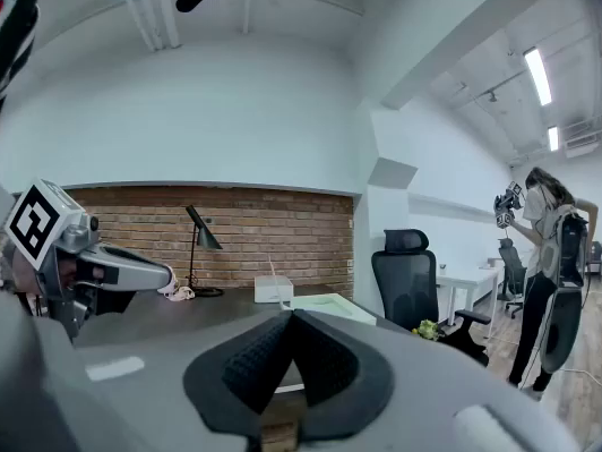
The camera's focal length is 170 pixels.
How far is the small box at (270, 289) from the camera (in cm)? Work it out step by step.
Real span ≈ 19.9 cm
Edges: (255, 289), (292, 289)
Apparent span = 292 - 255 = 37 px
Depth = focal length × real span / apparent span = 170 × 19.9 / 37 = 91.4 cm
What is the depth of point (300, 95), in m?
1.186
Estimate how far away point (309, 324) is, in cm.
9.1
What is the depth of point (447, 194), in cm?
152.5
